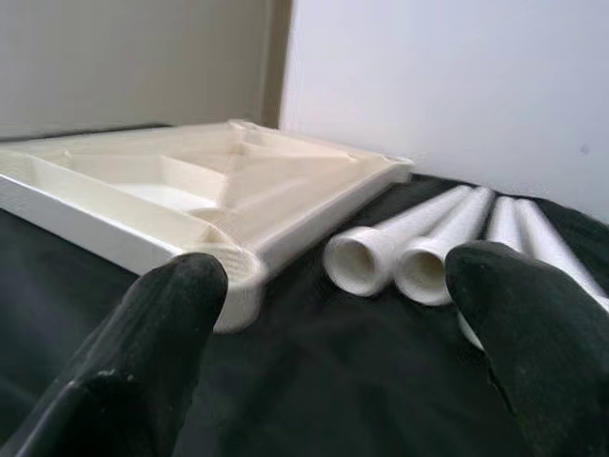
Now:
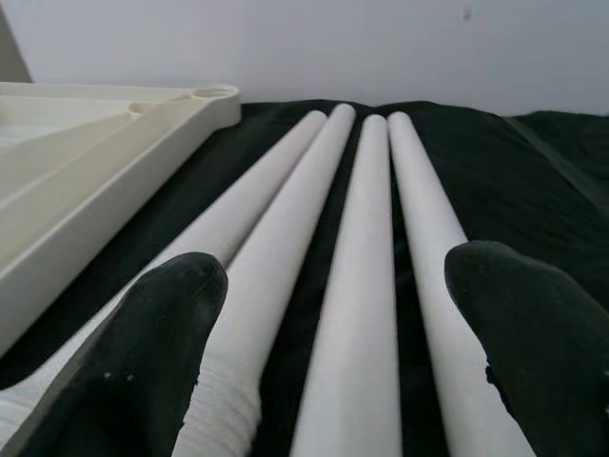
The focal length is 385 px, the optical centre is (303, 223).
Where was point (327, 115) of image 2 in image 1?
[471, 190]
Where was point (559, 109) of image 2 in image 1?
out of view
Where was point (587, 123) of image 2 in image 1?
out of view
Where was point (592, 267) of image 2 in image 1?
out of view
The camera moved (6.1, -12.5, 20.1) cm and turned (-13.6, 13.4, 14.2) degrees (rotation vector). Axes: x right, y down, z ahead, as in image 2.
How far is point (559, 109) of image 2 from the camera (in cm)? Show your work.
Same point in image 1: out of view, so can't triangulate
Depth ~ 39.8 cm
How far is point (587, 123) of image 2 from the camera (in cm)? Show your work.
Same point in image 1: out of view, so can't triangulate
Depth ~ 39.9 cm
